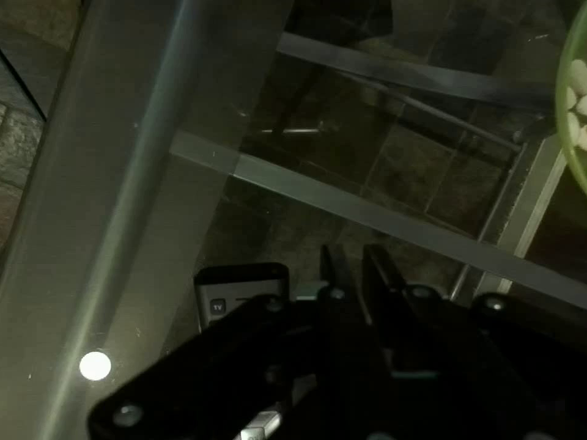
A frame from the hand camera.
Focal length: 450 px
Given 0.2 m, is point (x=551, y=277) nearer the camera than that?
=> nope
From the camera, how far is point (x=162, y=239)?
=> 0.267 m.
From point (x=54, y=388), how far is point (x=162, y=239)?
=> approx 0.119 m
